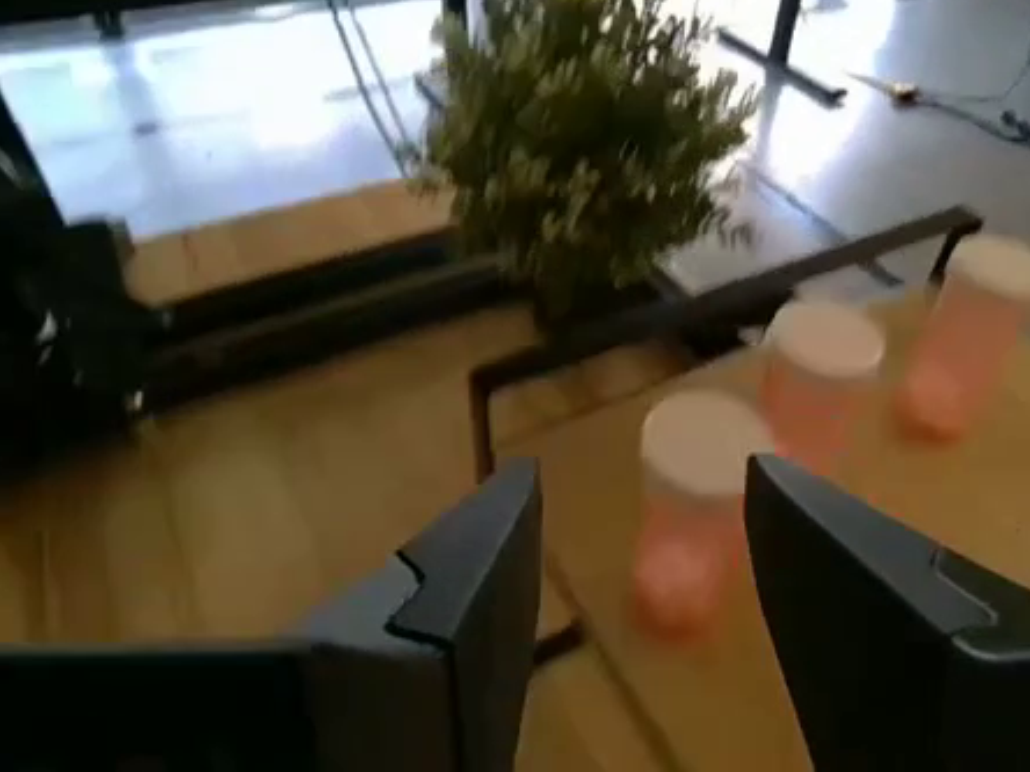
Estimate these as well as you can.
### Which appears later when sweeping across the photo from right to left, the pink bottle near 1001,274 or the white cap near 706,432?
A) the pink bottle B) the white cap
B)

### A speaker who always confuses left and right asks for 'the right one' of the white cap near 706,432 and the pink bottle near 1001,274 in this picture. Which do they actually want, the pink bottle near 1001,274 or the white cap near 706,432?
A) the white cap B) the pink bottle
A)

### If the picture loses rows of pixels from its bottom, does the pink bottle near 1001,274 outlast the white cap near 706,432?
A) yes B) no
A)

